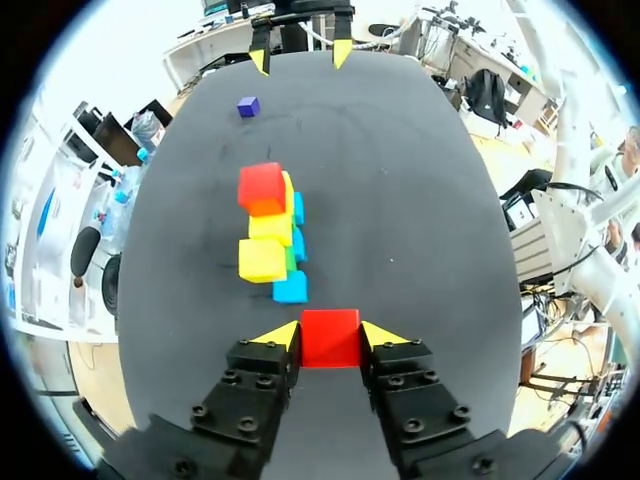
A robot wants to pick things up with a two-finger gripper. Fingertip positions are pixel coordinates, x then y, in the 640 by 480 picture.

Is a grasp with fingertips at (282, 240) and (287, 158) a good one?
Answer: Yes

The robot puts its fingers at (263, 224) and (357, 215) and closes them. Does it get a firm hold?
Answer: No

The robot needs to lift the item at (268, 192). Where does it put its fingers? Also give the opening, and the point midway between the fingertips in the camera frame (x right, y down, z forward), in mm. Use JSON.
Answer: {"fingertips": [[227, 222], [313, 221]], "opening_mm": 74, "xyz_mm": [-49, -18, 163]}

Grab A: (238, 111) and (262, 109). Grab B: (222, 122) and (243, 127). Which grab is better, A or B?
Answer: A

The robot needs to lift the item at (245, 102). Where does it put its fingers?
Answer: [[234, 120], [264, 101]]

